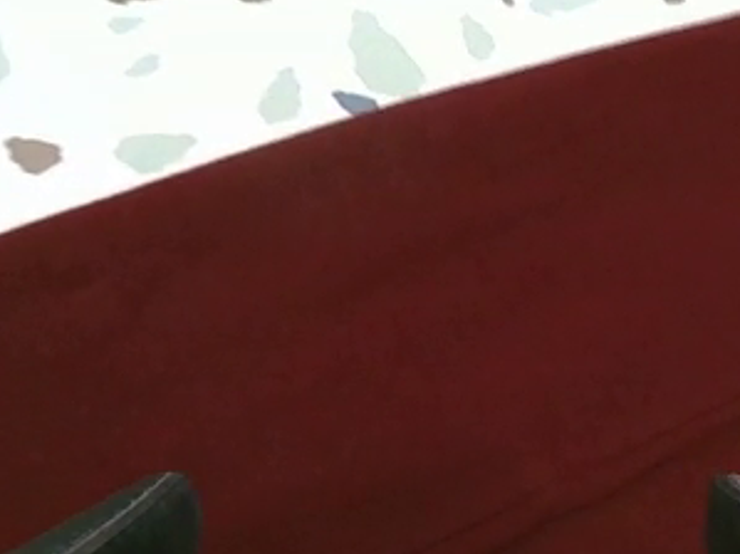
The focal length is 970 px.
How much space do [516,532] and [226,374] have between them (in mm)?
70

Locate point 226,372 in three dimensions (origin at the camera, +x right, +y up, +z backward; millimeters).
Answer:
(-29, -20, -205)

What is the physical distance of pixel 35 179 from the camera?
0.219m

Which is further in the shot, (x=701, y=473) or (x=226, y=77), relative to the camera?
(x=226, y=77)

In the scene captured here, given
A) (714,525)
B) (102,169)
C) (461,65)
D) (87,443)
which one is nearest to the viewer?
(714,525)

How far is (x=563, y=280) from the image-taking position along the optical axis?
0.223m

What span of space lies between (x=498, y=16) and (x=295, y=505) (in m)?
0.138

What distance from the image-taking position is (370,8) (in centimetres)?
24.9

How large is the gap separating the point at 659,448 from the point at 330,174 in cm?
9.8

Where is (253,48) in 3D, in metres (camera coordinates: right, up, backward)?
(-0.027, 0.054, -0.240)

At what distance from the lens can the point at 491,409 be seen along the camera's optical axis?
210 millimetres

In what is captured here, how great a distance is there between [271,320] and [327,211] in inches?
1.12

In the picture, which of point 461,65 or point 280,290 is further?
point 461,65

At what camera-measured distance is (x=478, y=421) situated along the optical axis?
0.209 meters

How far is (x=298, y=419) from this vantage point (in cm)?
20.4

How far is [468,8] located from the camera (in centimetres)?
25.5

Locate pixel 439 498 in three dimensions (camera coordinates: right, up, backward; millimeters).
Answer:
(15, -47, -202)

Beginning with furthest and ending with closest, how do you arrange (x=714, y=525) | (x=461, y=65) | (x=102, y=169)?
(x=461, y=65), (x=102, y=169), (x=714, y=525)

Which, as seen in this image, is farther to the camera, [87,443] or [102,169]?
[102,169]

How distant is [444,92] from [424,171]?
21 millimetres

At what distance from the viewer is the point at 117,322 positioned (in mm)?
206

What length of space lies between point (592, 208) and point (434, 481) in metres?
0.077

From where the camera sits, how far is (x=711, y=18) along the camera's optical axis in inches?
10.55
